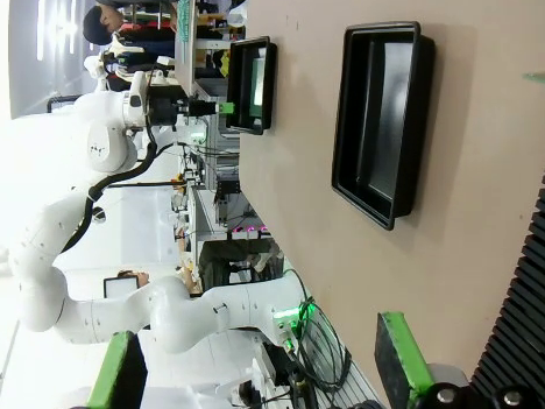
Question: Looking at this photo, would you say pixel (x=459, y=330) is nearer to the camera than pixel (x=44, y=162)? Return a boolean.
Answer: True

Question: Quick one: pixel (x=169, y=164) or pixel (x=458, y=298), which is farther out from the camera? Reply in plain English.
Answer: Of pixel (x=458, y=298) and pixel (x=169, y=164), the one sitting further away is pixel (x=169, y=164).

Question: If you stretched a string from pixel (x=459, y=330) straight to pixel (x=459, y=241), how long would it be, in millimeters? Reply in plain English.
Answer: A straight line from pixel (x=459, y=330) to pixel (x=459, y=241) would be 77mm long.

Question: distance camera pixel (x=529, y=69)
[millimeters] Reply in plain English.
Answer: From the lens, pixel (x=529, y=69) is about 243mm away.

Question: So how far is pixel (x=44, y=162) from pixel (x=512, y=267), in millimeters? Reply in plain English.
Answer: The distance from pixel (x=44, y=162) to pixel (x=512, y=267) is 4306mm.

